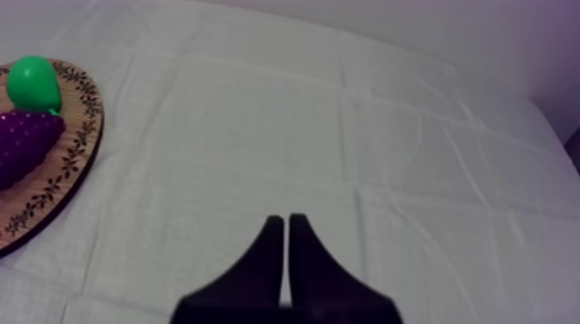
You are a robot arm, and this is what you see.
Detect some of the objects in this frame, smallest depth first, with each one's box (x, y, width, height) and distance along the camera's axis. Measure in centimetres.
round wooden plate: [0, 59, 104, 199]; 23.7 cm
purple grape bunch: [0, 110, 66, 80]; 24.8 cm
green toy fruit: [6, 56, 55, 58]; 28.4 cm
white tablecloth: [0, 0, 580, 324]; 38.9 cm

